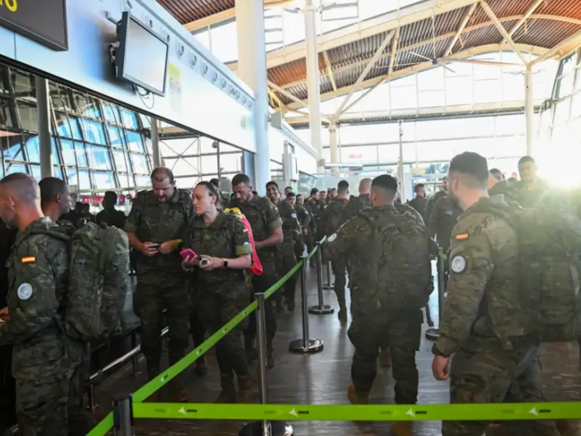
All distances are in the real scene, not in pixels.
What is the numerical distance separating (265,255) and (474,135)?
77.8ft

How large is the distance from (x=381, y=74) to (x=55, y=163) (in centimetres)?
2477

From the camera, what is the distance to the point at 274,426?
340 cm

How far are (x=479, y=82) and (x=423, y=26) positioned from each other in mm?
6805

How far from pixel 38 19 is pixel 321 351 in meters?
3.95

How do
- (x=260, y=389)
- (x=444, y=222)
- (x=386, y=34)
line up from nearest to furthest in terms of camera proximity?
(x=260, y=389)
(x=444, y=222)
(x=386, y=34)

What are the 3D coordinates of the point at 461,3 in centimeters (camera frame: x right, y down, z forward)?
(646, -809, 1852)

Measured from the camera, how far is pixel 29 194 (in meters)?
2.55

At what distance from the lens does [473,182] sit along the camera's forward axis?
8.18 feet

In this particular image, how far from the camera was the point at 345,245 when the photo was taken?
11.8ft

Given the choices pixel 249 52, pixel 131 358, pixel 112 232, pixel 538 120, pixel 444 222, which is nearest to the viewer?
pixel 112 232

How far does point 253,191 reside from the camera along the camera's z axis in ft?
20.1

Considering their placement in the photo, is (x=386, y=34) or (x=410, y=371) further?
(x=386, y=34)

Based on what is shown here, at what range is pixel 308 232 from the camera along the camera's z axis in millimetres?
10801

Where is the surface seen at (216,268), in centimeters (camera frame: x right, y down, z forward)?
(-59, 40, 394)

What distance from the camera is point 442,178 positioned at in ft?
42.6

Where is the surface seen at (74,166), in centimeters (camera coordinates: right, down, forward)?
(-200, -47, 457)

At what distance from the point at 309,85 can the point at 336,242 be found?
16.4 metres

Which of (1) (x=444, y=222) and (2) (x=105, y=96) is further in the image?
(1) (x=444, y=222)

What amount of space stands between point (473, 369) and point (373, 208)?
60.1 inches

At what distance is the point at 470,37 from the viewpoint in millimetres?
24444

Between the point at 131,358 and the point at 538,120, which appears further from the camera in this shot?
the point at 538,120

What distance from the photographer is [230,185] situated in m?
9.13
